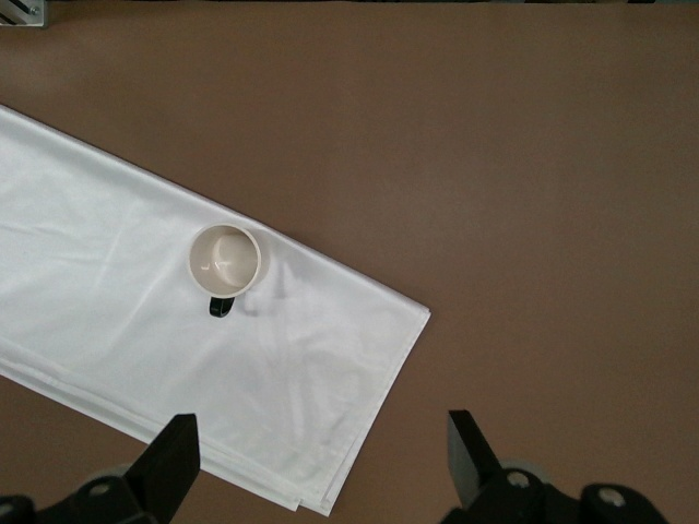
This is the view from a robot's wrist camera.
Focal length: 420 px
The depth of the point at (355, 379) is 61 cm.
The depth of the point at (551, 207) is 60 cm.
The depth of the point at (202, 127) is 61 cm.
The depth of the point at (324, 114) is 60 cm.
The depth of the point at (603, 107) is 60 cm.
